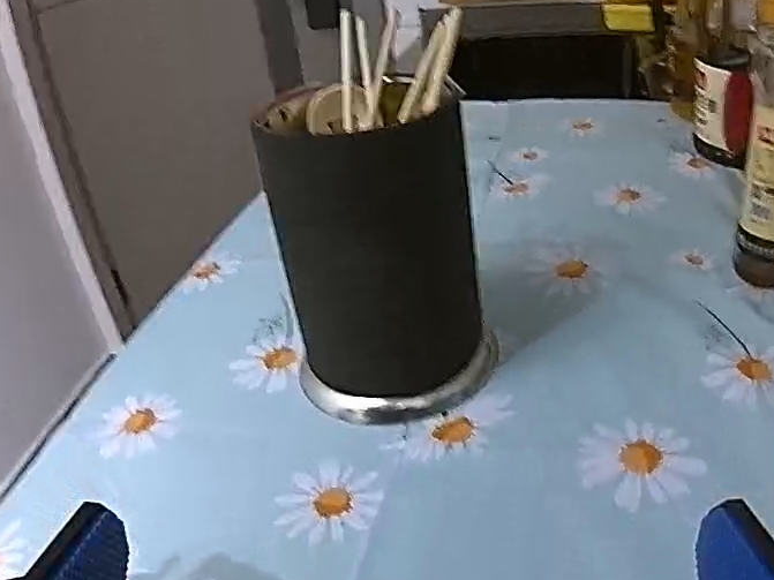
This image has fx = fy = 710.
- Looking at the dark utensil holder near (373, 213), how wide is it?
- 10.0 centimeters
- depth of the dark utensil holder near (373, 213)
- 32.9 centimeters
